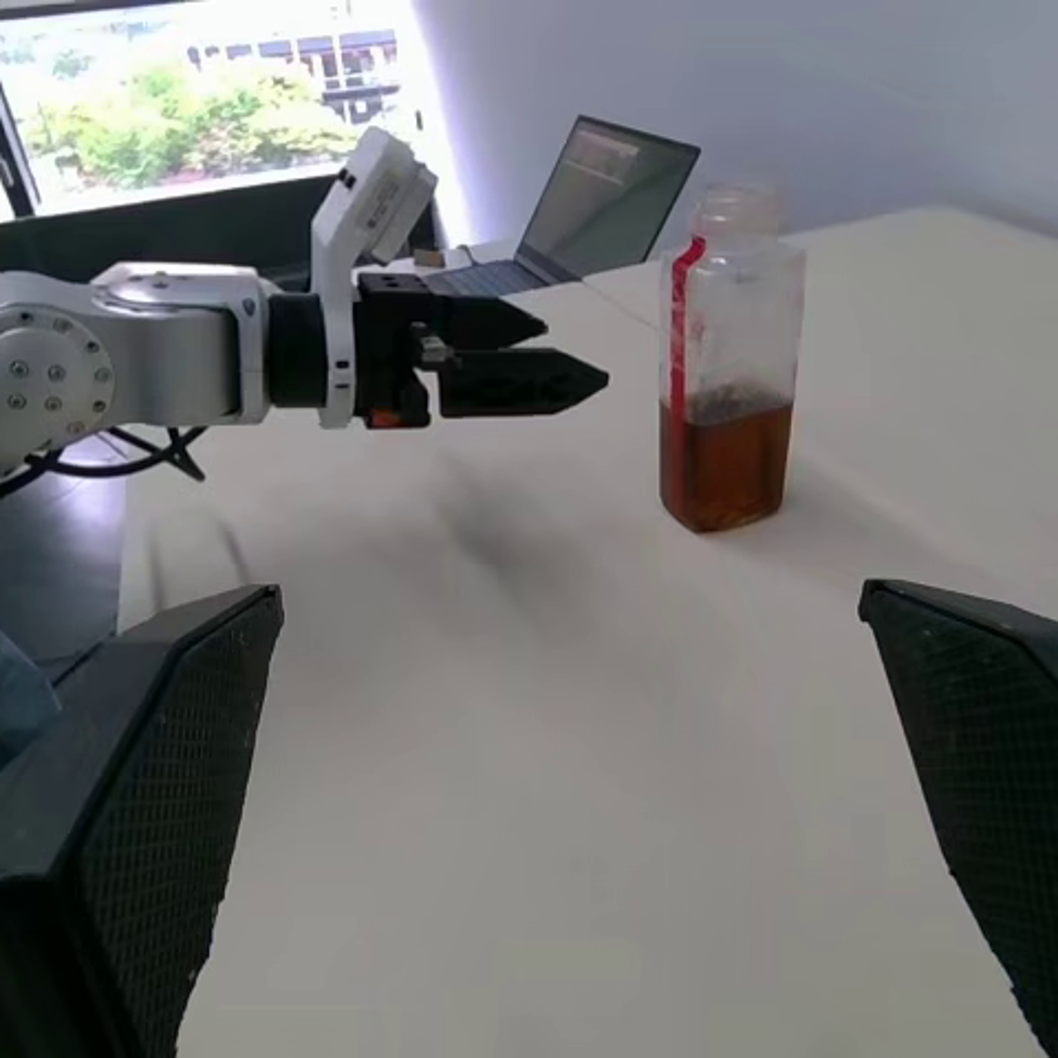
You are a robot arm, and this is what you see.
If you guide a person facing the camera toward the drink by clock directions, with 12 straight ahead, is it closer to 3 o'clock or 9 o'clock? 9 o'clock
Reading the photo as a north-up map, which of the bottle seen at [735, 287] or the drink would you reach first when walking in from its northern edge? the bottle
On a centred gripper, which side is a bumper pad against the bottle seen at [735, 287] least needed, left or right? left
